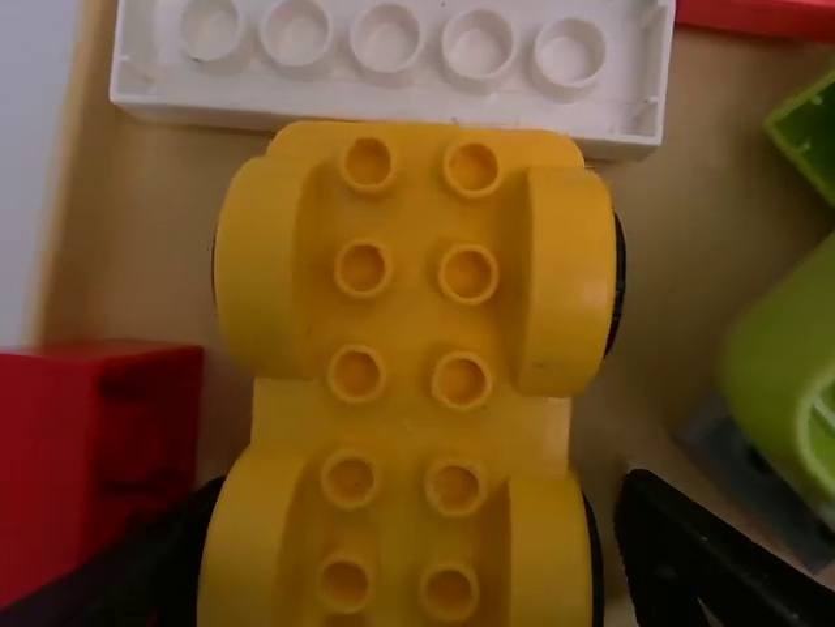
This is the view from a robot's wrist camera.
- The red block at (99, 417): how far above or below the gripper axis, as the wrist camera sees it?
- Move 2.8 centimeters up.
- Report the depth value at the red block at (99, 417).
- Estimated at 7.2 centimeters.
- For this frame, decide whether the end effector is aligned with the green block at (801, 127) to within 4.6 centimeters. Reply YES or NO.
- NO
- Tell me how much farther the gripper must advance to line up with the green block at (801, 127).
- About 2.4 centimeters, forward only.
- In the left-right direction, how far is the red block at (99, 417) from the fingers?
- It's 4.8 centimeters to the left.
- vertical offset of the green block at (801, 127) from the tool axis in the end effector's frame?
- The gripper should go 6.4 centimeters up.
